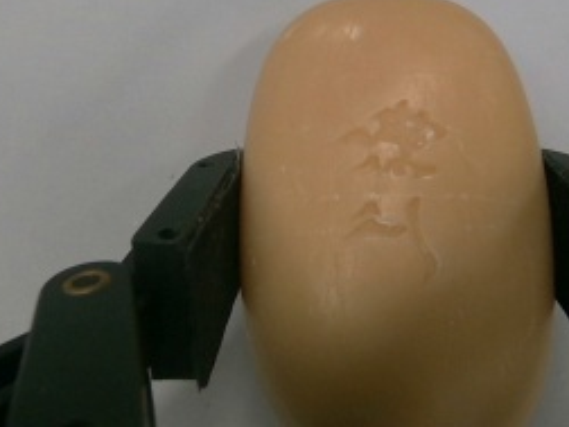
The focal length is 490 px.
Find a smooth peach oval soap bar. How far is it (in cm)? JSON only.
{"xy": [398, 251], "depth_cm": 7.3}
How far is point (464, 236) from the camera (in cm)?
7.4
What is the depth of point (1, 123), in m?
0.125
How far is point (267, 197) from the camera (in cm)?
8.0
